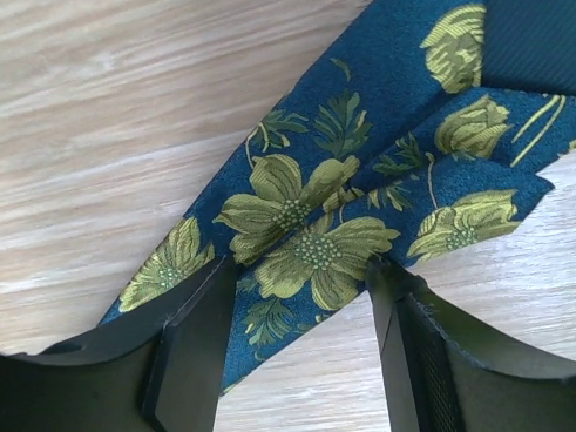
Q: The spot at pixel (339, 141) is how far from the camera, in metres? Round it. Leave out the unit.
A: 0.13
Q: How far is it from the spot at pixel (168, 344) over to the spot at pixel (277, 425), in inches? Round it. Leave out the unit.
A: 5
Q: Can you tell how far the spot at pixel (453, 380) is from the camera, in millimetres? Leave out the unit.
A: 71
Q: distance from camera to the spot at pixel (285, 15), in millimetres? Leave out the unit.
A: 129
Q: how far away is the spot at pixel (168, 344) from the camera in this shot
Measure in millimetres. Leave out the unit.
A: 80
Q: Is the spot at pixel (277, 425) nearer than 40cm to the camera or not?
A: yes
